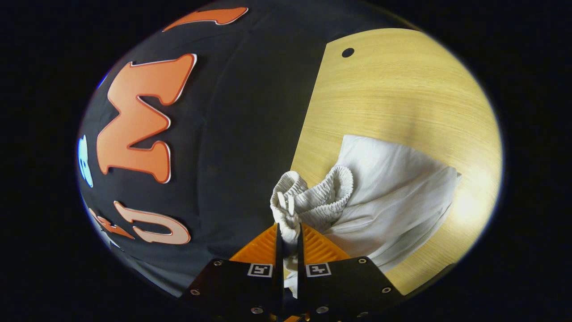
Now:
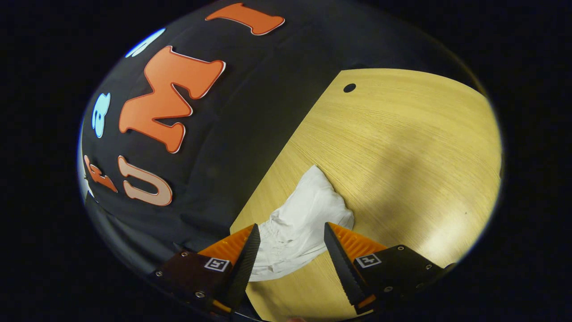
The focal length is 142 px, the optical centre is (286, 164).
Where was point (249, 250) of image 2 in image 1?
on the gripper
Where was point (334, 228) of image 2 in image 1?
moved
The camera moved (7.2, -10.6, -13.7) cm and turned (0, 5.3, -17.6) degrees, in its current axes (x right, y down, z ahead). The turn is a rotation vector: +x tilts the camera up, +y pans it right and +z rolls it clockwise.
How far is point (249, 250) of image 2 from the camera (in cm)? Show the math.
In image 1: it moves with the camera, so can't triangulate
Depth by eye ≈ 9.2 cm
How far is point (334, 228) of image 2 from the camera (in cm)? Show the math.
In image 1: it moved, so can't triangulate
Depth by eye ≈ 12.1 cm
